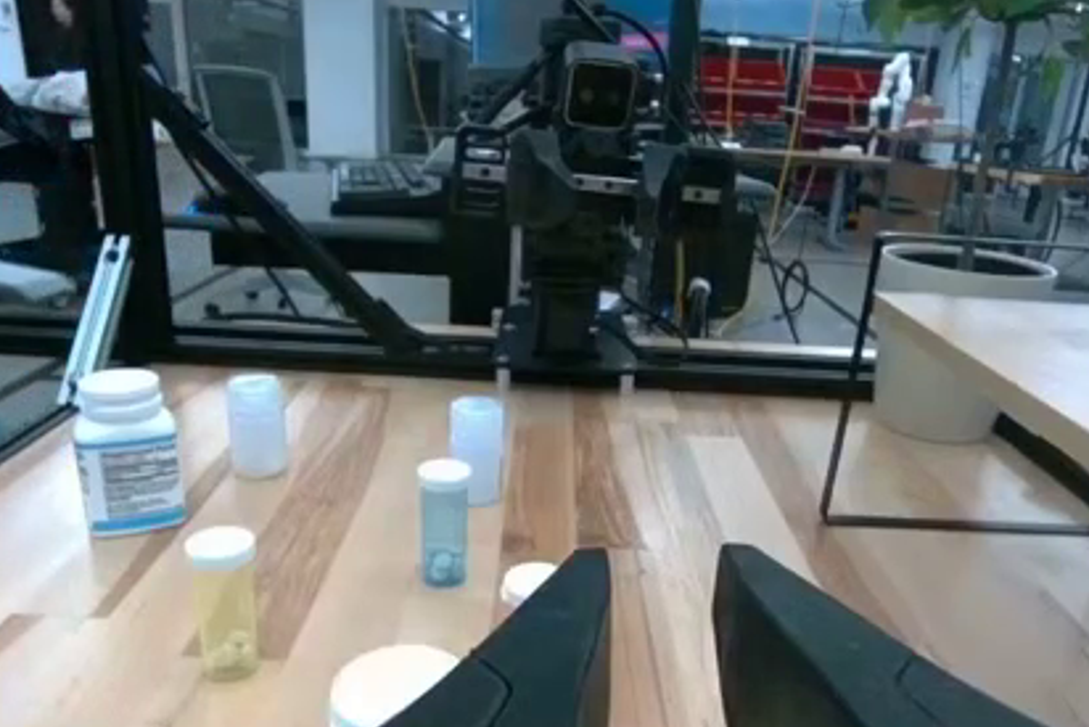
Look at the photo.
max dimension of the bottle at (x=125, y=429) (cm) ... 8.5
camera depth of the bottle at (x=125, y=429) (cm) ... 44.9
the white cap at (x=223, y=543) camera depth (cm) ... 35.1
range the white cap at (x=223, y=543) to the bottle at (x=125, y=429) (cm) ... 14.4
